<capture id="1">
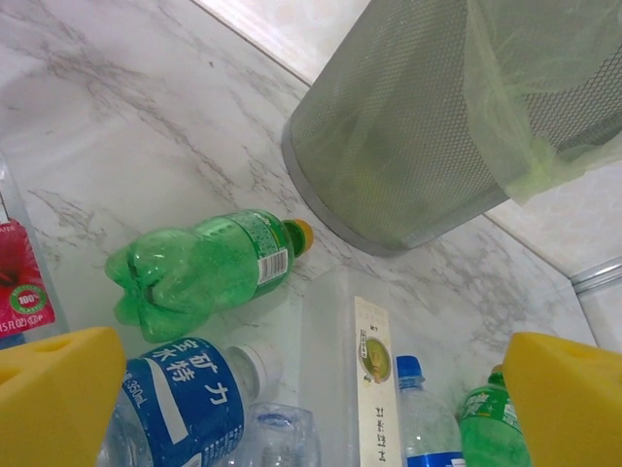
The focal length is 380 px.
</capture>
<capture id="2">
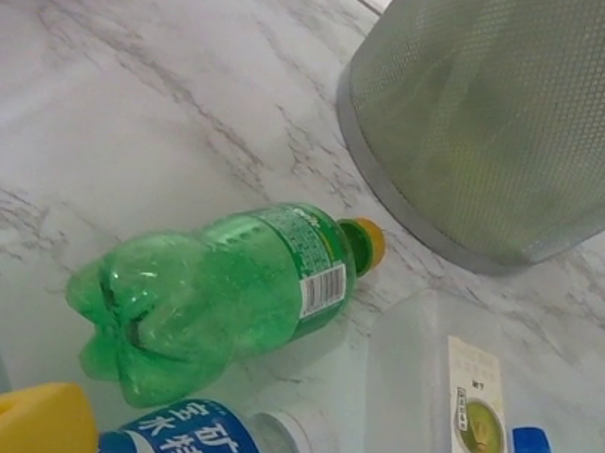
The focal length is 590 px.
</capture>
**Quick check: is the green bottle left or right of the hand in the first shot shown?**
Left.

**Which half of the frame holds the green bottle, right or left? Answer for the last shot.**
Left.

